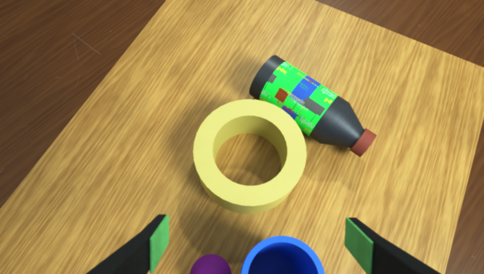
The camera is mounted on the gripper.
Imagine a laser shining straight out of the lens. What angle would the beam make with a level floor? 68 degrees
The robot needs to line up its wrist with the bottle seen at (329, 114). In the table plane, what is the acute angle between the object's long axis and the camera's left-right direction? 38 degrees
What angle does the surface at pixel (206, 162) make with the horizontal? 0 degrees
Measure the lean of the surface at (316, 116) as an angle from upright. 51 degrees
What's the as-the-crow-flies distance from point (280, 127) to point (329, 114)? 2 in
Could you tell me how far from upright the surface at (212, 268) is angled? 68 degrees
